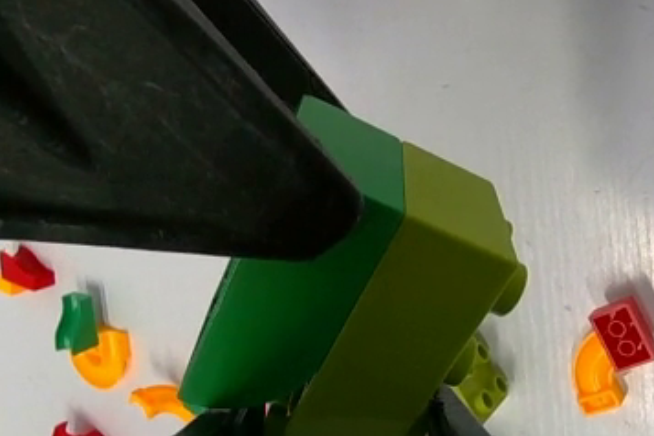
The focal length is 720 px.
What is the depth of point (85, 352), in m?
0.443
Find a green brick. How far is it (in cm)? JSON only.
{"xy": [449, 268], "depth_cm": 10.6}
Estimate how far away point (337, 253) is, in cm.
10.5
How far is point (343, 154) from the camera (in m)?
0.110
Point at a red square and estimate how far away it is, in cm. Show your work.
Location: (620, 323)
Opposite edges: (611, 305), (640, 364)
Span in pixels = √((640 - 611)² + (364 - 305)²) = 66 px
True span ≈ 2.4 cm
Distance = focal length × true span / span in pixels = 720 × 2.4 / 66 = 26.2 cm
